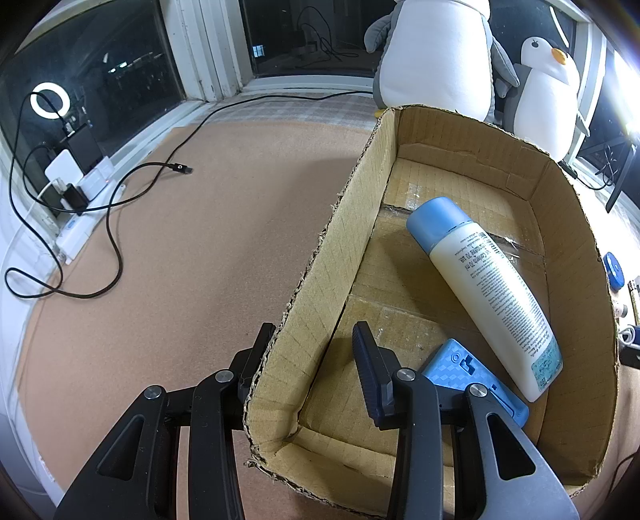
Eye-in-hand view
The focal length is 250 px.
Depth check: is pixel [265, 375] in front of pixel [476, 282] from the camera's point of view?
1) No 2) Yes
2)

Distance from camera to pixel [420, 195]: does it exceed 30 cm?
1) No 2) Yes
1)

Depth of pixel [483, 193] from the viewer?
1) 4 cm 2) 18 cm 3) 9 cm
2)

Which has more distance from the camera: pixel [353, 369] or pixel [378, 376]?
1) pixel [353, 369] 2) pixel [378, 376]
1)

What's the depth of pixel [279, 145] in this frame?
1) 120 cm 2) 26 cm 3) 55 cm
2)

